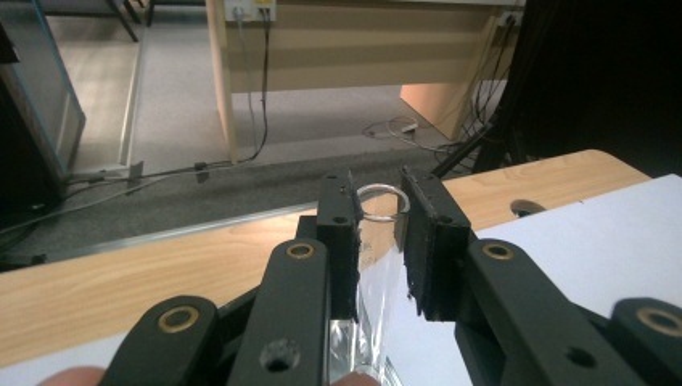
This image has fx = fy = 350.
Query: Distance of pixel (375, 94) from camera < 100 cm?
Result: no
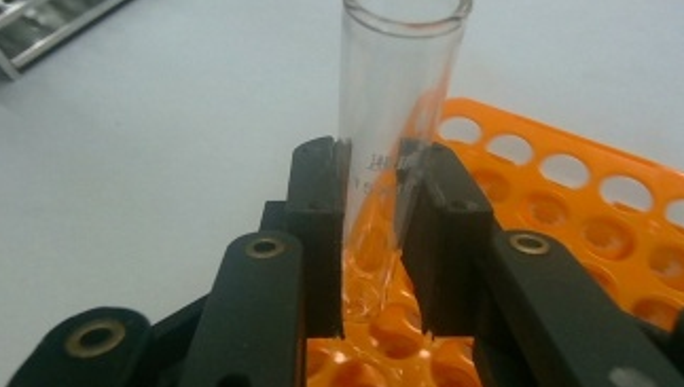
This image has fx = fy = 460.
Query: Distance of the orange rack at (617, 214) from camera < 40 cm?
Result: yes
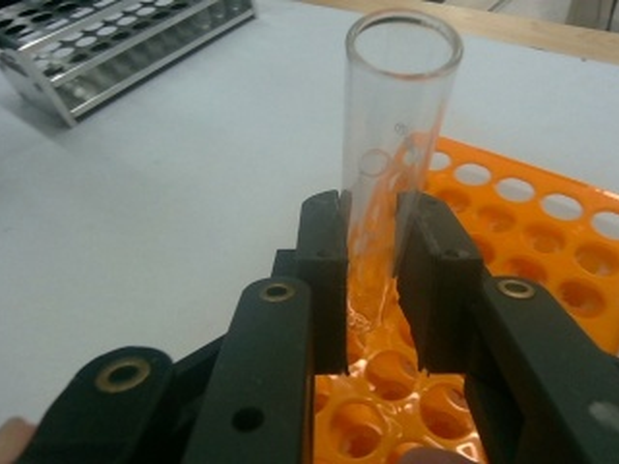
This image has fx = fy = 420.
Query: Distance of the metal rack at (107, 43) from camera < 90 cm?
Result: yes
